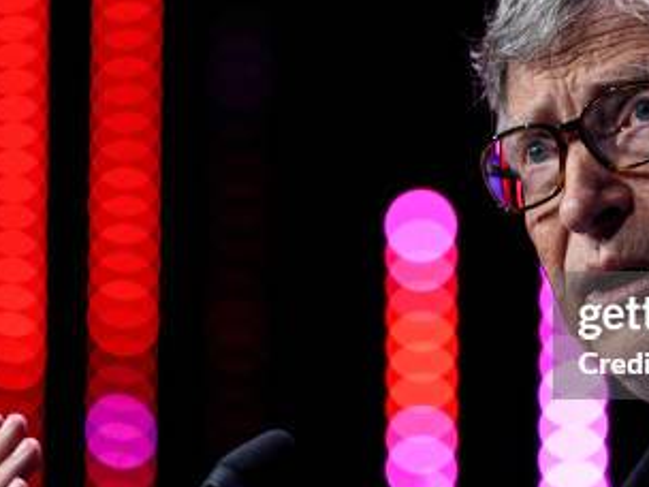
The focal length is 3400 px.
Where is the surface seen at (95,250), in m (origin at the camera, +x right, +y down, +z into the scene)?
(-0.46, 0.01, 6.82)

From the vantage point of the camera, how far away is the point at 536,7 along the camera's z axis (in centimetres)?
392

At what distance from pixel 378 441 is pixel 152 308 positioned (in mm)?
534

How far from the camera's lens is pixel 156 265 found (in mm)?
6977

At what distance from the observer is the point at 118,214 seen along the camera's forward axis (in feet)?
22.4

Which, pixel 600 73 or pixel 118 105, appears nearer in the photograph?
pixel 600 73

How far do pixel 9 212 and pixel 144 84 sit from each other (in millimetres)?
386

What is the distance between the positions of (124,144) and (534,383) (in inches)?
37.1

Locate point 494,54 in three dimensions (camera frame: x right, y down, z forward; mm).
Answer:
(204, -227, 4078)

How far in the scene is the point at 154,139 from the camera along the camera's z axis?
6.86 meters

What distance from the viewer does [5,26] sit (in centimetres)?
674

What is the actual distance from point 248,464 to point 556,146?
0.54 m

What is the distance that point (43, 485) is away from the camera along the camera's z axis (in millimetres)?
6521

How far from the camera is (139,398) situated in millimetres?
6763

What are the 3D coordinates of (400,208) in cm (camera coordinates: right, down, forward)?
(15, -7, 678)

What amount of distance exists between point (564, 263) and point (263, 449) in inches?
16.9

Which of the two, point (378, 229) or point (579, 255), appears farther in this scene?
point (378, 229)

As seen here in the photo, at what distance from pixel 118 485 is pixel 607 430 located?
38.0 inches

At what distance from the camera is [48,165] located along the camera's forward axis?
6.79 metres

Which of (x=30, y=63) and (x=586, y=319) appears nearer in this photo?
(x=586, y=319)

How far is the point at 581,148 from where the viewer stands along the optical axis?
3.77m
